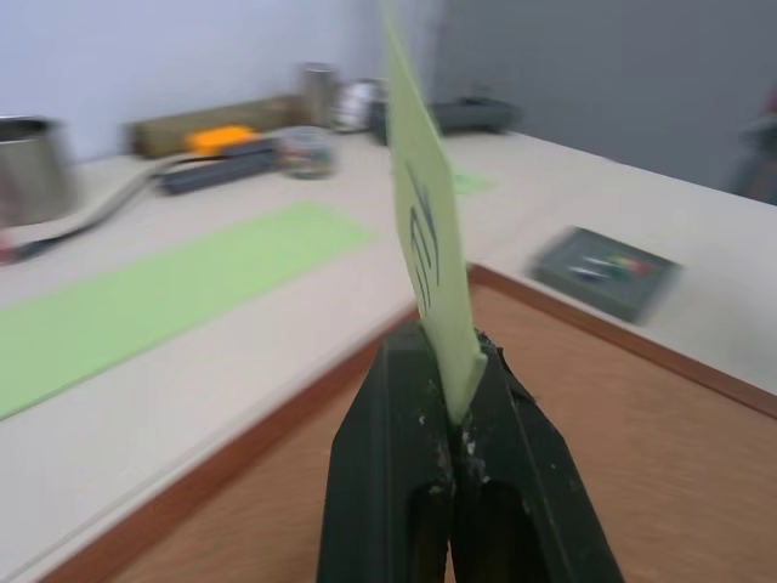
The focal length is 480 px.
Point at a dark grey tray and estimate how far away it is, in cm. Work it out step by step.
Pixel: (601, 270)
Opposite edges: (549, 246), (657, 296)
Span in pixels = sqrt((657 - 549)^2 + (296 - 246)^2) = 119 px
Physical span: about 8.9 cm
Distance from the camera = focal length * physical span / span in pixels = 480 * 8.9 / 119 = 35.9 cm
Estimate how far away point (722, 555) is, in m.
0.18
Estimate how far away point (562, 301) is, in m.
0.32
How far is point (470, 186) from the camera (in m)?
0.52
